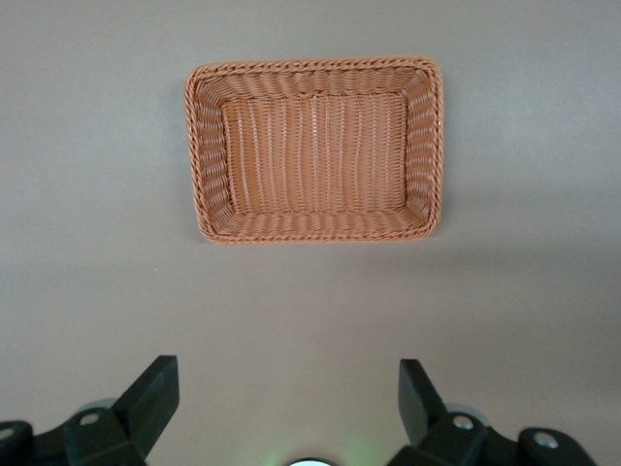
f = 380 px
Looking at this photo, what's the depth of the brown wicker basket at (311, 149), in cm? Around 56.9 cm.
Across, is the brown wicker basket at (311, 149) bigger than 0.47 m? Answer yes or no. no
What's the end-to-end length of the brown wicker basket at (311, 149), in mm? 343 mm.
